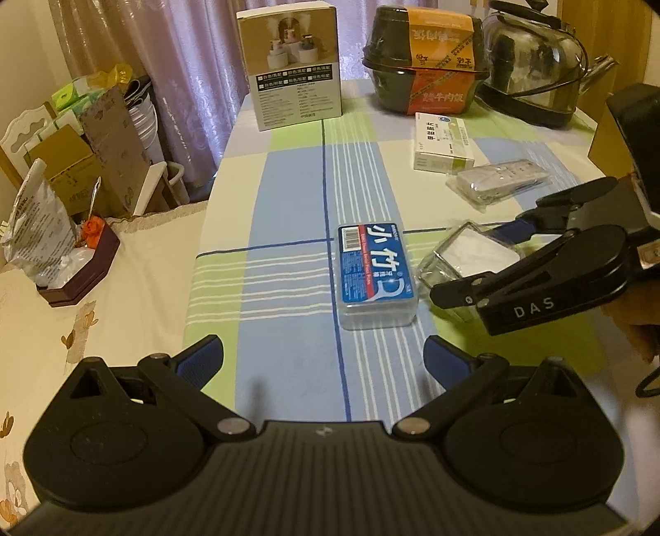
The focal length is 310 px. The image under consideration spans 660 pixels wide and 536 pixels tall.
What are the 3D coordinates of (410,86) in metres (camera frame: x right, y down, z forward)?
(0.124, -0.254, 0.379)

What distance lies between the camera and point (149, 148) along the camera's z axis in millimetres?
1142

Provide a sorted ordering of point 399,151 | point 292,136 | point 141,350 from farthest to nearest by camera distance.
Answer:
point 141,350
point 292,136
point 399,151

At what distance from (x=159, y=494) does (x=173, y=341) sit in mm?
553

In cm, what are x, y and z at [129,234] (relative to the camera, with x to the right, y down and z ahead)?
(-54.9, -8.0, 74.1)

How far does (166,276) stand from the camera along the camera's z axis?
2.049 feet

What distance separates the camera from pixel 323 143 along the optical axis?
1.268ft

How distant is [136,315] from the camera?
22.19 inches

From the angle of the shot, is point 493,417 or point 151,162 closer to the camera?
point 493,417

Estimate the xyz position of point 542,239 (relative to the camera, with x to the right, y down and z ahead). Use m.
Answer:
(0.220, -0.023, 0.252)

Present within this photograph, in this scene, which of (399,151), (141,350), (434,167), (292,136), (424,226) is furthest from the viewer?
(141,350)

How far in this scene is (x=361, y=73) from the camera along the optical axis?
1266 millimetres

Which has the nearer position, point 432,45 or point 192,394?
point 192,394

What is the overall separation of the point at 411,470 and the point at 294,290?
202 mm

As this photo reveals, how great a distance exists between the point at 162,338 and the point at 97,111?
75.6cm

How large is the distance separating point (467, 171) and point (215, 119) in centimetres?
138.2

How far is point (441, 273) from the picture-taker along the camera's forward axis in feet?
0.660

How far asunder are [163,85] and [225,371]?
1.491 meters

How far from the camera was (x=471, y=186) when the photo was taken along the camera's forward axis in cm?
28.2

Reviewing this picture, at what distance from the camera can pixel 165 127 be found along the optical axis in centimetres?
130.2

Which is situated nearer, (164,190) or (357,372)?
(357,372)

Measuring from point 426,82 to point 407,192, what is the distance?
20.3 centimetres

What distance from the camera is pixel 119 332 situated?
0.538 m
